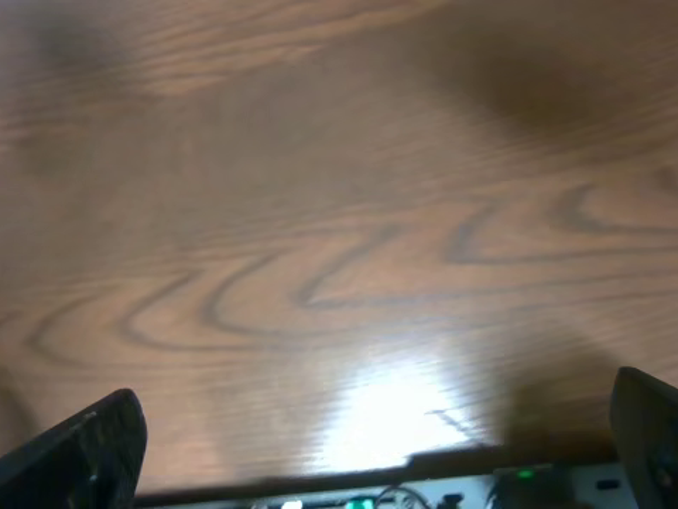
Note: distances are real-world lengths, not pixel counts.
The distance of pixel x=589, y=453 from pixel x=7, y=120 is about 67cm.
Pixel x=486, y=409 is at a depth of 37cm.
How much farther pixel x=7, y=120 is than pixel x=589, y=453 from the camera: 19cm.
The distance from the camera to pixel x=324, y=390 comes out to 41cm.
